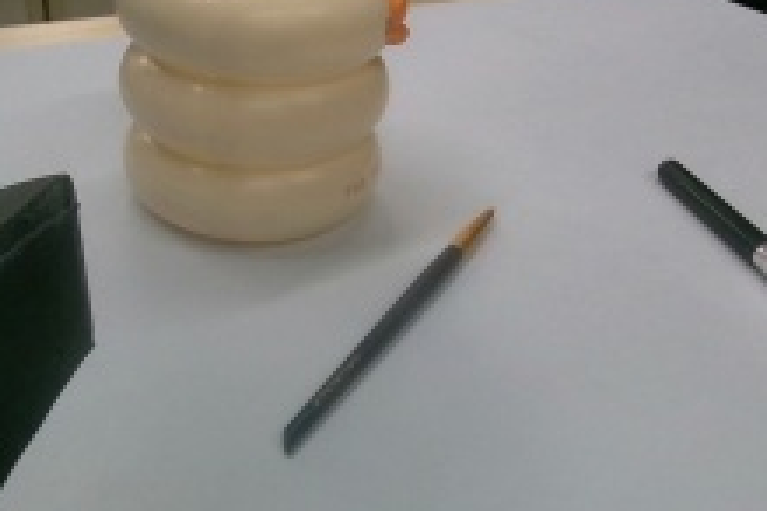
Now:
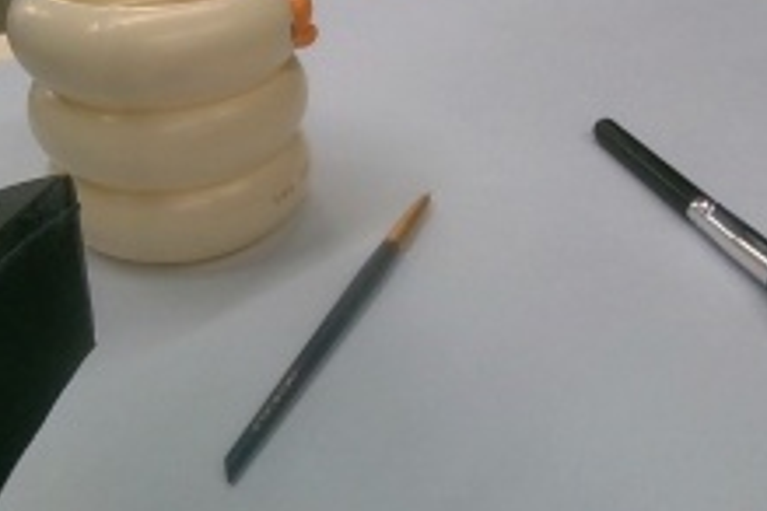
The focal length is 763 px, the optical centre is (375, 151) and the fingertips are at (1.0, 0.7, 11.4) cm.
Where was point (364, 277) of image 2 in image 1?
[428, 278]
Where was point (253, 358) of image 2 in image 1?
[315, 340]
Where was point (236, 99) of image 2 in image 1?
[323, 86]
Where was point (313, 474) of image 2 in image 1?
[370, 455]
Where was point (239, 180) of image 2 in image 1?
[315, 167]
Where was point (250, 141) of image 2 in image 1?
[331, 130]
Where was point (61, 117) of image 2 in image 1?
[151, 82]
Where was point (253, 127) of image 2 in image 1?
[335, 117]
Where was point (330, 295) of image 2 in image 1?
[394, 290]
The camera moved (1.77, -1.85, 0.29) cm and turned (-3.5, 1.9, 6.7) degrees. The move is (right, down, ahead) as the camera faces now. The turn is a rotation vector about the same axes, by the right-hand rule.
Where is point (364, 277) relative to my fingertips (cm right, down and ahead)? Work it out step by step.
Match in image 1: (428, 278)
Lens distortion: small
Corrected for the turn = (428, 278) rotated by (3.5, -1.9, -6.7) degrees = (414, 225)
Shift in y = 225 - 277 = -52 px
Pixels from centre = 225 - 151 = 74 px
Depth = (focal length × move down - pixels from centre × move ahead) / shift = (763 × (-1.85) - 74 × 0.29) / (-52) = (-1411.55 - 21.46) / (-52) = -1433.01 / (-52) = 27.6 cm
Right of the camera = (x - centre x) × depth / focal length = (364 - 375) × 27.6 / 763 = -0.4 cm
Down from the camera = (y - centre y) × depth / focal length = (277 - 151) × 27.6 / 763 = 4.6 cm
From the fingertips = (right, down, depth) - fingertips = (-0.4, 4.6, 27.6) - (1.0, 0.7, 11.4) = (-1.4, 3.9, 16.2) cm
Is that point where the fingertips would close? no
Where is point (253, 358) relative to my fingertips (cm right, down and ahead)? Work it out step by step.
Match in image 1: (315, 340)
Lens distortion: small
Corrected for the turn = (315, 340) rotated by (3.5, -1.9, -6.7) degrees = (310, 299)
Shift in y = 299 - 358 = -59 px
Pixels from centre = 299 - 151 = 148 px
Depth = (focal length × move down - pixels from centre × move ahead) / shift = (763 × (-1.85) - 148 × 0.29) / (-59) = (-1411.55 - 42.92) / (-59) = -1454.47 / (-59) = 24.7 cm
Right of the camera = (x - centre x) × depth / focal length = (253 - 375) × 24.7 / 763 = -3.9 cm
Down from the camera = (y - centre y) × depth / focal length = (358 - 151) × 24.7 / 763 = 6.7 cm
From the fingertips = (right, down, depth) - fingertips = (-3.9, 6.7, 24.7) - (1.0, 0.7, 11.4) = (-4.9, 6.0, 13.3) cm
Is that point where the fingertips would close? no
